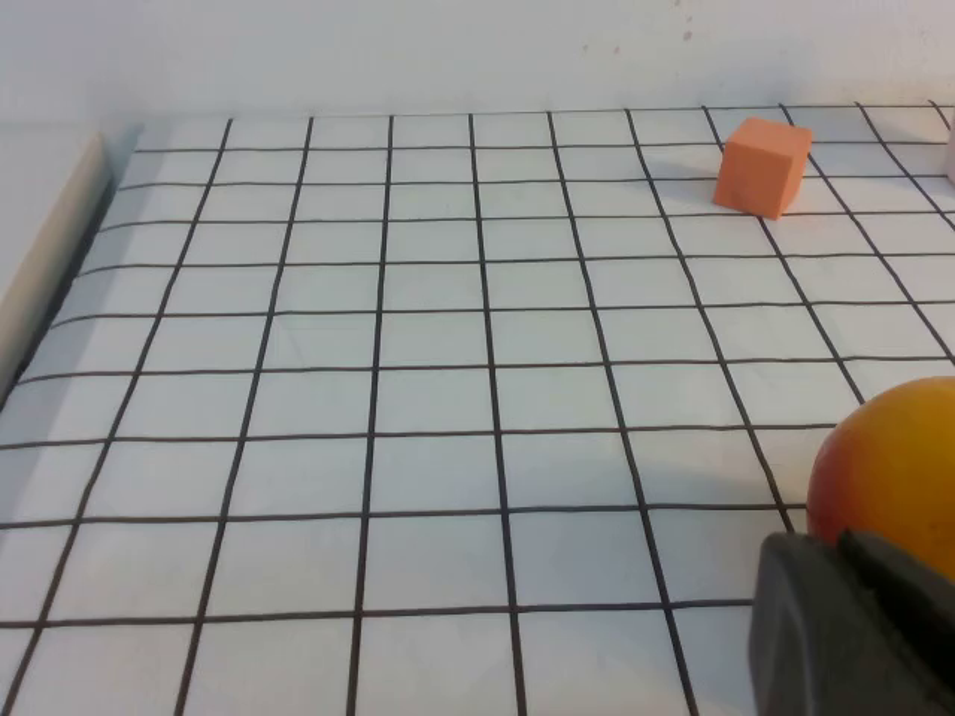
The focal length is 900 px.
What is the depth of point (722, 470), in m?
0.35
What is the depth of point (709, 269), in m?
0.46
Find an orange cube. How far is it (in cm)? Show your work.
Location: (764, 157)
Endpoints: (752, 212), (773, 123)
Size in pixels = √((773 - 752)² + (212 - 123)²) = 91 px
Physical size ≈ 4.9 cm
Depth = focal length × physical size / size in pixels = 900 × 4.9 / 91 = 48.5 cm
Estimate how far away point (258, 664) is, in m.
0.28
